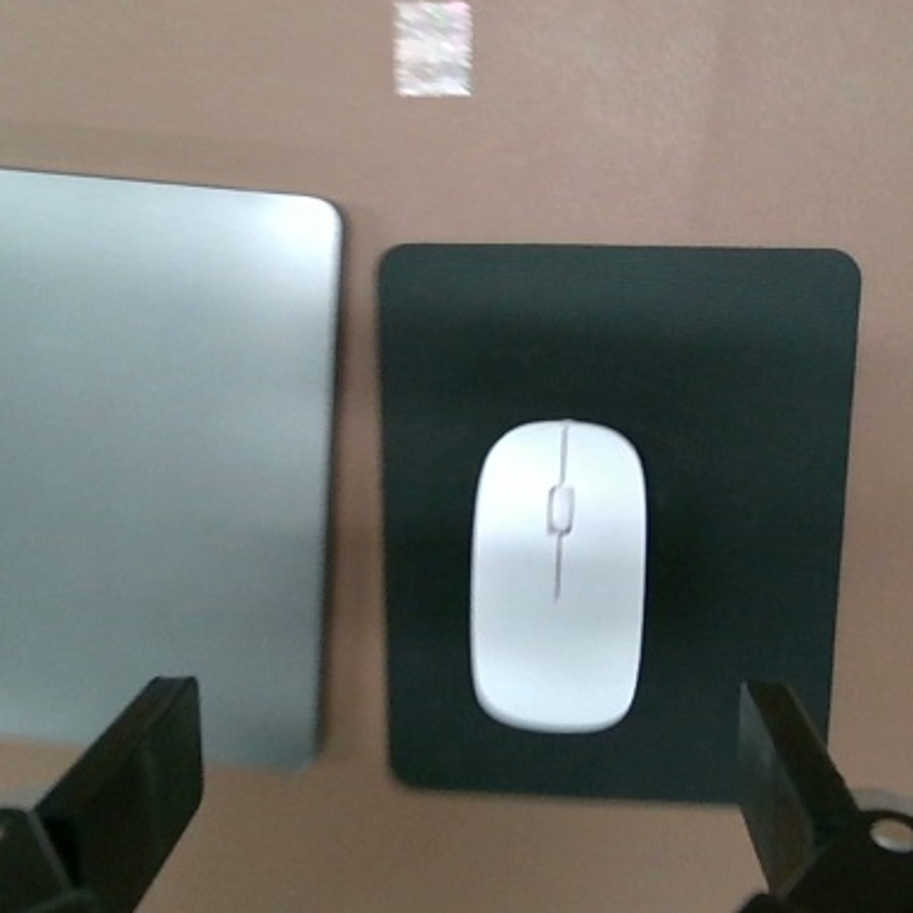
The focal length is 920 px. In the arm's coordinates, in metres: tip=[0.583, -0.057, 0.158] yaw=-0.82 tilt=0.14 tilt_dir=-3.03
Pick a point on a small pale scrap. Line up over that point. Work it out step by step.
Small pale scrap: pixel (431, 55)
Where the gripper would land: (537, 446)
Offset right in the image ≈ -0.033 m
Offset up in the image ≈ 0.130 m
Image right, in the arm's axes = (cos(yaw), sin(yaw)) = (cos(-0.82), sin(-0.82)) = (0.682, -0.731)
Image up, in the arm's axes = (-sin(yaw), cos(yaw)) = (0.731, 0.682)
Move = offset right · image right + offset up · image up = -0.033 · (0.682, -0.731) + 0.130 · (0.731, 0.682) = (0.073, 0.113) m
New position = tip + move = (0.583, -0.057) + (0.073, 0.113) = (0.656, 0.056) m
Distance to move = √(0.073² + 0.113²) = 0.135 m
Lined up to begin with (within 0.02 m)? 0.135 ≥ 0.02, so no
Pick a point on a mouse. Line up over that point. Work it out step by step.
Mouse: pixel (561, 500)
Where the gripper would land: (537, 446)
Offset right in the image ≈ 0.008 m
Offset up in the image ≈ -0.017 m
Image right, in the arm's axes = (cos(yaw), sin(yaw)) = (cos(-0.82), sin(-0.82)) = (0.682, -0.731)
Image up, in the arm's axes = (-sin(yaw), cos(yaw)) = (0.731, 0.682)
Move = offset right · image right + offset up · image up = 0.008 · (0.682, -0.731) + (-0.017) · (0.731, 0.682) = (-0.007, -0.017) m
New position = tip + move = (0.583, -0.057) + (-0.007, -0.017) = (0.576, -0.074) m
Distance to move = √((-0.007)² + (-0.017)²) = 0.018 m
Lined up to begin with (within 0.02 m)? 0.018 < 0.02, so yes
